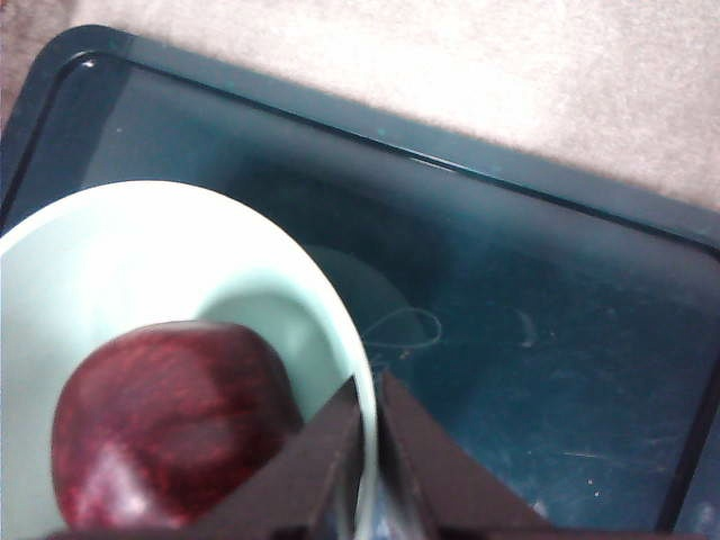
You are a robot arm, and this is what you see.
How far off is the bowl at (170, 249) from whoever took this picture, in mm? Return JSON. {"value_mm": 138}
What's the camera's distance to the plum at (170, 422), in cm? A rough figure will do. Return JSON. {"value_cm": 11}
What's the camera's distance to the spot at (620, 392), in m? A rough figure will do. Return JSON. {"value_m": 0.14}
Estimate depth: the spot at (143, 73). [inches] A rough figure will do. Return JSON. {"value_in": 7}
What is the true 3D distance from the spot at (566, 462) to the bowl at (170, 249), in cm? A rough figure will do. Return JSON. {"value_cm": 13}
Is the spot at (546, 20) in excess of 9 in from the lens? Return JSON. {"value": false}
